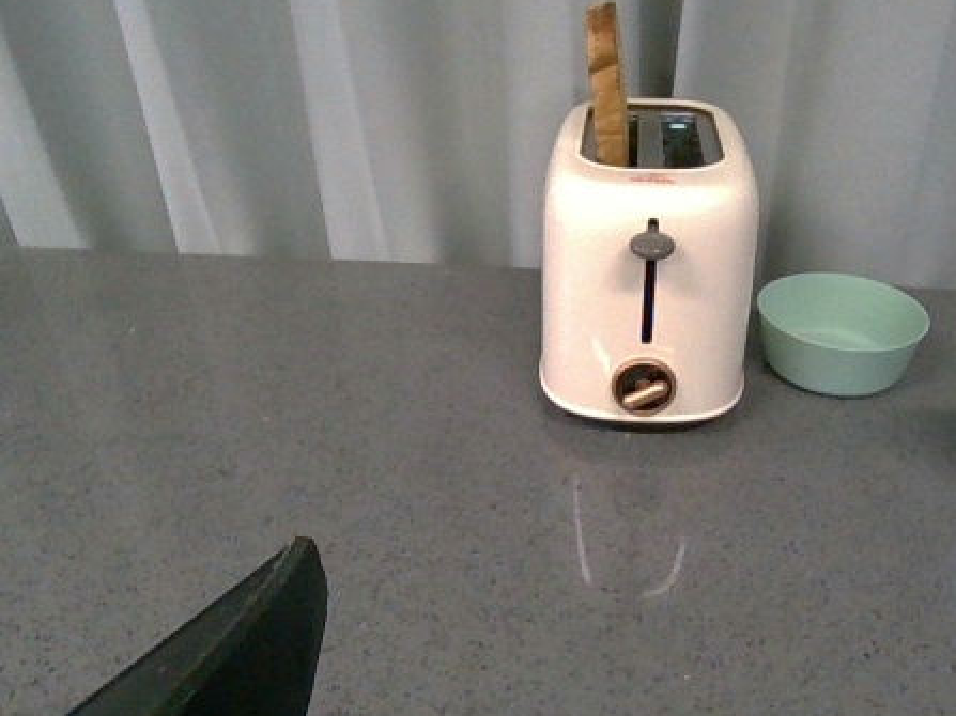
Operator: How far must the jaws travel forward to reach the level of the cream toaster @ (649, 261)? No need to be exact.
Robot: 37 cm.
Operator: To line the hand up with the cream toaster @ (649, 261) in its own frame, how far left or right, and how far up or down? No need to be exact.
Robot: 3 cm to the right, 11 cm down.
